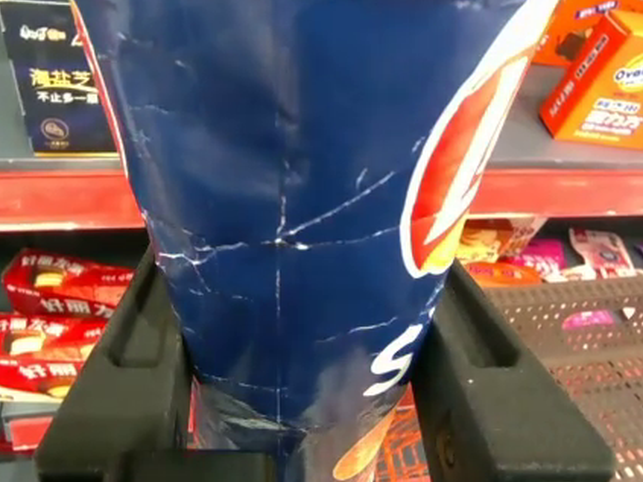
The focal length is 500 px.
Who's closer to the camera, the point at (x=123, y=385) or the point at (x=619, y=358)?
It looks like the point at (x=123, y=385) is nearer.
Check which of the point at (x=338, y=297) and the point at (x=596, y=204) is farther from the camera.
The point at (x=596, y=204).
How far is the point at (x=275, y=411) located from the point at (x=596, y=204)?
Roughly 17.4 inches.
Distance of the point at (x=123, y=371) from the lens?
The camera is 3.1 inches from the point at (x=123, y=371).
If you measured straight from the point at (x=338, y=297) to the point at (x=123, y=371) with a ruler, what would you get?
Close to 1.5 inches.
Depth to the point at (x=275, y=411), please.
I'd say 3.5 inches.
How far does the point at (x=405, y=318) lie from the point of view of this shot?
3.2 inches, roughly.
